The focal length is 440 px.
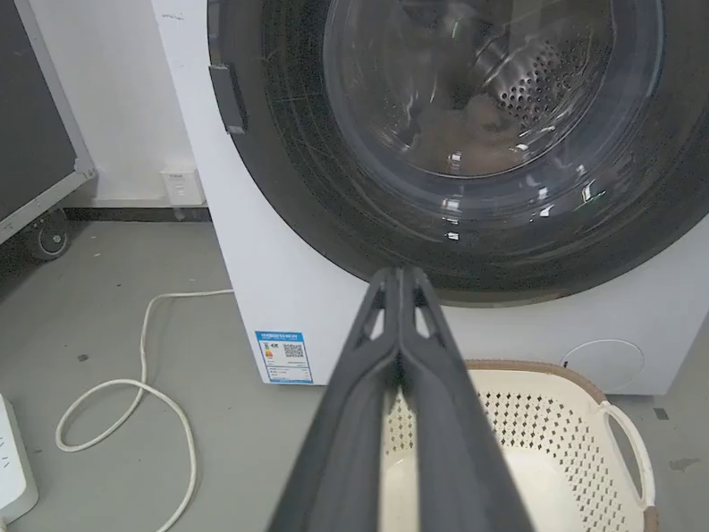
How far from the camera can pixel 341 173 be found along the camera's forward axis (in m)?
0.460

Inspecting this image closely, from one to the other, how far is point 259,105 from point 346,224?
0.475 feet

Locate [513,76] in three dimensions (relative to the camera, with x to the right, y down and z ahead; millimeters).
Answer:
(159, -191, 417)

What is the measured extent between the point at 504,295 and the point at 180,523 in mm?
499

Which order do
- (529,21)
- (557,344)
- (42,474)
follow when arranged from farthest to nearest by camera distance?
(42,474) > (557,344) > (529,21)

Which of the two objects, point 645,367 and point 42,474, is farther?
point 42,474

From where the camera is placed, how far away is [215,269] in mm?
1050

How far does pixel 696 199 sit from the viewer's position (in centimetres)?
36.9

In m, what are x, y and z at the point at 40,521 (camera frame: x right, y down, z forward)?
(-0.412, 0.337, 0.611)

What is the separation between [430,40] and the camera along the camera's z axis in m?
0.413

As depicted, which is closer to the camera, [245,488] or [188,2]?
[188,2]

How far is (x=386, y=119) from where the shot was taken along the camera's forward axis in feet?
1.519

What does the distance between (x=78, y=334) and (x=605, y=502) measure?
3.112 feet

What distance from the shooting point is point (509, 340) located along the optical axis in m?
0.575

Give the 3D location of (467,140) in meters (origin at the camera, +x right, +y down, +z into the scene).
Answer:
(0.123, -0.137, 0.466)

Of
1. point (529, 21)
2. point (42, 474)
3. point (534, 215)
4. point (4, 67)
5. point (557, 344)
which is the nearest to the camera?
point (529, 21)

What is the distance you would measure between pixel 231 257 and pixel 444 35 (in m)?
0.357

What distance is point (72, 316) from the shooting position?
0.971 metres

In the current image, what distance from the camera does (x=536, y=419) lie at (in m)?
0.555

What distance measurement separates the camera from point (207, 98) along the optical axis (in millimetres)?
449

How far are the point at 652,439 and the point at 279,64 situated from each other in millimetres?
684

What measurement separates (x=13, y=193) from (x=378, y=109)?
3.005 feet

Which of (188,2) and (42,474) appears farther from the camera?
(42,474)
